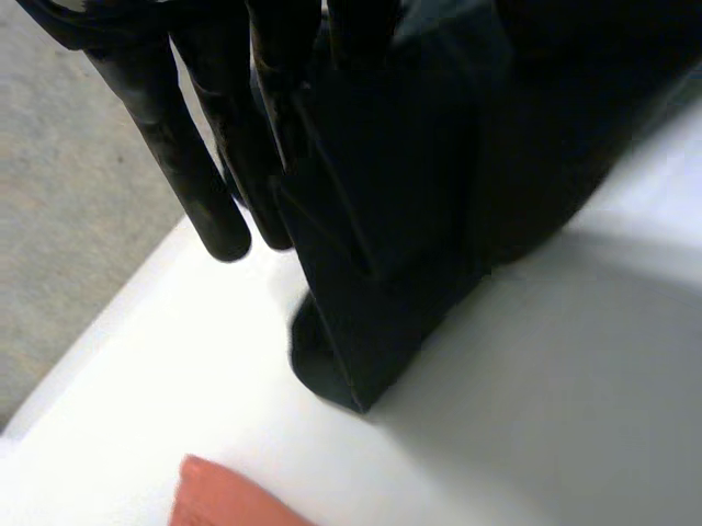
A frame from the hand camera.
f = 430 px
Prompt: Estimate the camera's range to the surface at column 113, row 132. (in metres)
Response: 0.515

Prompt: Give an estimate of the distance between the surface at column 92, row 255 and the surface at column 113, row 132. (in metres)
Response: 0.155

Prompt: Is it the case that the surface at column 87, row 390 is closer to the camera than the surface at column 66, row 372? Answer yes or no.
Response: yes

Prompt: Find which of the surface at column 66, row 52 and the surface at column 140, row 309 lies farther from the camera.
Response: surface at column 66, row 52

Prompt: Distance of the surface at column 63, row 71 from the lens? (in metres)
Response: 0.479

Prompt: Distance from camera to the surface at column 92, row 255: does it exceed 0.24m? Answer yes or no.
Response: yes

